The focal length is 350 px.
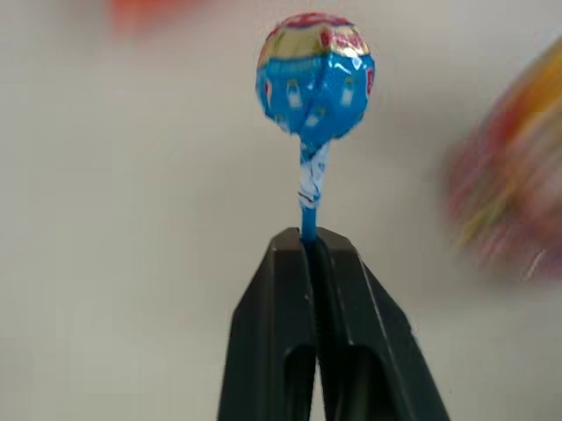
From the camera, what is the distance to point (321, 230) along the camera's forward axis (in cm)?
8.9

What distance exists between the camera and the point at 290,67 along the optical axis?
85 millimetres

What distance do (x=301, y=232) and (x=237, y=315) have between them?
32 millimetres

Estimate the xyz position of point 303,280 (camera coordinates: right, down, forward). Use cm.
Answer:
(0.4, 1.3, 6.7)

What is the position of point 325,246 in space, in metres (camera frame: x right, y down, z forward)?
(0.010, 0.008, 0.079)

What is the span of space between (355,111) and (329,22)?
24 mm

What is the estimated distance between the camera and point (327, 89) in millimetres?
83

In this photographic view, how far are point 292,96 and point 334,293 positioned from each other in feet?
0.161

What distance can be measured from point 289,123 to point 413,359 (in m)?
0.060

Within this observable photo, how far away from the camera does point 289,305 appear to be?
6.1 centimetres

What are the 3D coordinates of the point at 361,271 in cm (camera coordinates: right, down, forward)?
(1.7, 1.2, 7.1)

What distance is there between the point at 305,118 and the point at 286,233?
0.095 feet

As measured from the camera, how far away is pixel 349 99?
8.6cm

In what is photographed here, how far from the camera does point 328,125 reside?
8.7cm

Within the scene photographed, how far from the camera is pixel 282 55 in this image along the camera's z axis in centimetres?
8.7

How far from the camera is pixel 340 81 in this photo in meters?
0.084

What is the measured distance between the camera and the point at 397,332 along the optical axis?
6.1 cm
